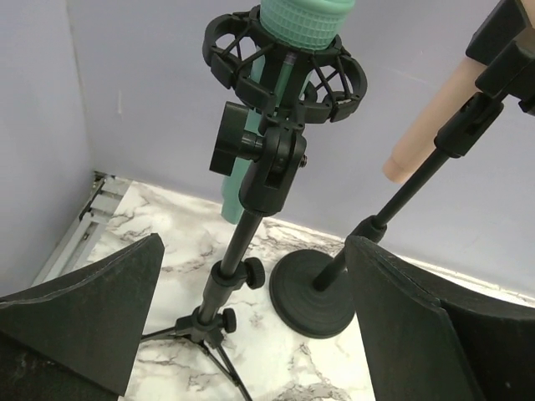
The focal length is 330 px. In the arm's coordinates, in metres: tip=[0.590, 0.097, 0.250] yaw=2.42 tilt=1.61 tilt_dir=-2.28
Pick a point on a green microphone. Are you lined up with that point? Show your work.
Green microphone: pixel (307, 24)
Going straight down, the gripper lands at: (193, 376)
Gap right in the image: about 0.004 m
Gap up in the image: about 0.078 m
Image right, in the arm's axes = (cos(yaw), sin(yaw)) = (cos(2.42), sin(2.42)) = (-0.751, 0.661)
Image up, in the arm's axes = (-sin(yaw), cos(yaw)) = (-0.661, -0.751)
Move = gap right * image right + gap up * image up = 0.004 * (-0.751, 0.661) + 0.078 * (-0.661, -0.751) = (-0.055, -0.056) m
New position = tip + move = (0.590, 0.097) + (-0.055, -0.056) = (0.535, 0.041) m
Length of the move = sqrt((-0.055)^2 + (-0.056)^2) = 0.078 m
Lined up (within 0.02 m)? 0.078 >= 0.02, so no
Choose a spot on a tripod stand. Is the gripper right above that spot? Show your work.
Tripod stand: pixel (276, 152)
Going straight down, the gripper lands at: (193, 376)
Gap right in the image: about -0.003 m
Gap up in the image: about 0.013 m
Image right, in the arm's axes = (cos(yaw), sin(yaw)) = (cos(2.42), sin(2.42)) = (-0.751, 0.661)
Image up, in the arm's axes = (-sin(yaw), cos(yaw)) = (-0.661, -0.751)
Move = gap right * image right + gap up * image up = -0.003 * (-0.751, 0.661) + 0.013 * (-0.661, -0.751) = (-0.006, -0.012) m
New position = tip + move = (0.590, 0.097) + (-0.006, -0.012) = (0.584, 0.085) m
Length of the move = sqrt((-0.006)^2 + (-0.012)^2) = 0.013 m
Lined up (within 0.02 m)? 0.013 < 0.02, so yes
